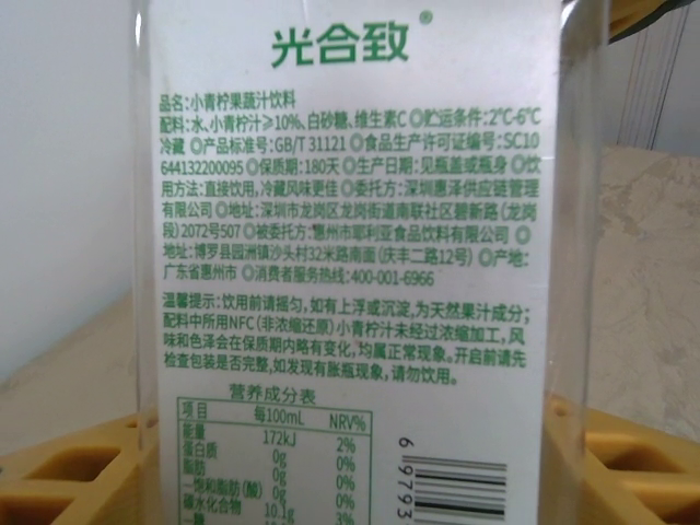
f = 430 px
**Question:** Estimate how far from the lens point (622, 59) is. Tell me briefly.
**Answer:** Point (622, 59) appears at a camera distance of 23.3 in.

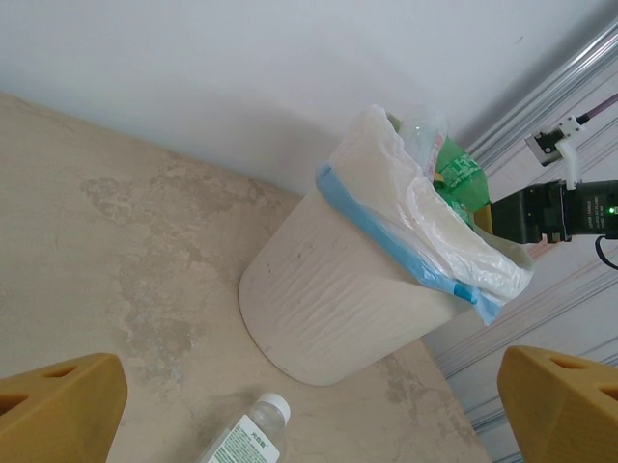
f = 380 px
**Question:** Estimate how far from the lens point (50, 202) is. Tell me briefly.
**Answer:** Point (50, 202) appears at a camera distance of 17.0 in.

